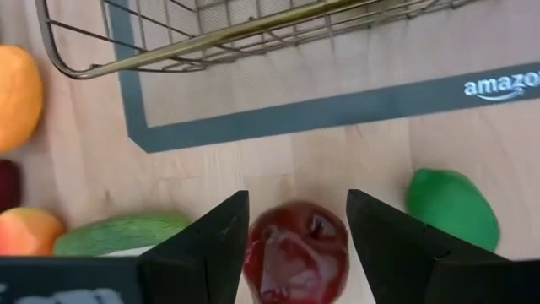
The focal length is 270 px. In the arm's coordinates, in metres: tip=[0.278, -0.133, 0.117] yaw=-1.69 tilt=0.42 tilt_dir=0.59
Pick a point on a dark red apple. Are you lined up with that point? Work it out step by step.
Dark red apple: pixel (297, 248)
Where the gripper would land: (324, 168)
Error right in the picture ~ -0.011 m
Error up in the picture ~ -0.045 m
Picture right, in the arm's axes = (cos(yaw), sin(yaw)) = (cos(-1.69), sin(-1.69)) = (-0.119, -0.993)
Picture up, in the arm's axes = (-sin(yaw), cos(yaw)) = (0.993, -0.119)
Move = error right * picture right + error up * picture up = -0.011 * (-0.119, -0.993) + (-0.045) * (0.993, -0.119) = (-0.043, 0.016) m
New position = tip + move = (0.278, -0.133) + (-0.043, 0.016) = (0.235, -0.117) m
Distance to move = sqrt((-0.043)**2 + 0.016**2) = 0.046 m
Lined up (within 0.02 m)? 0.046 >= 0.02, so no
